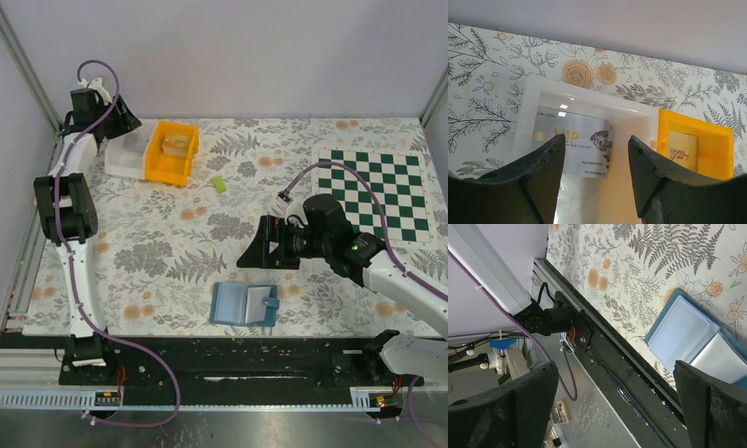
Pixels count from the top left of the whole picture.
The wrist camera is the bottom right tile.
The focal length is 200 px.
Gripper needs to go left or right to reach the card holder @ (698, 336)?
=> right
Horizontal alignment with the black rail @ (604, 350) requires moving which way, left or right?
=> left
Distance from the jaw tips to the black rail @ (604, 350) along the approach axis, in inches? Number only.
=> 7.0
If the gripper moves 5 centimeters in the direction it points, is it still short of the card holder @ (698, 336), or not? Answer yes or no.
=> yes
